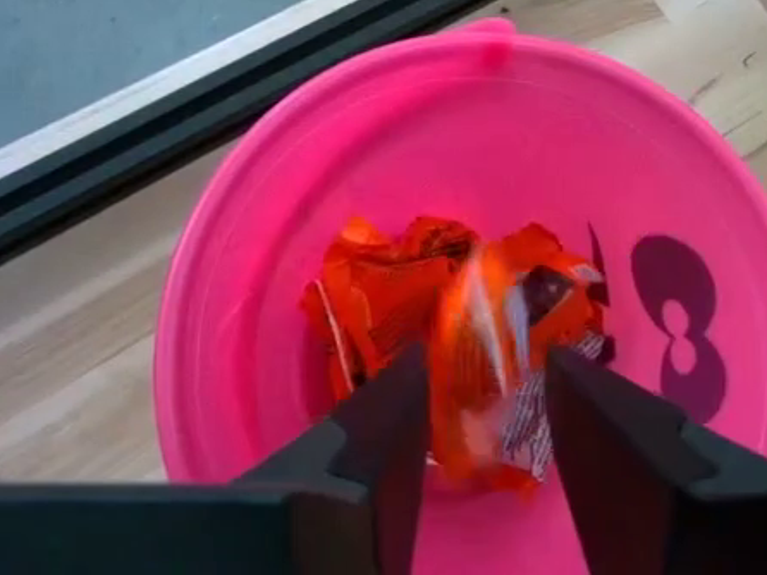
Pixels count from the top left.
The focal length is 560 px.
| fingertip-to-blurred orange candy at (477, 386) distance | 3.9 cm. |
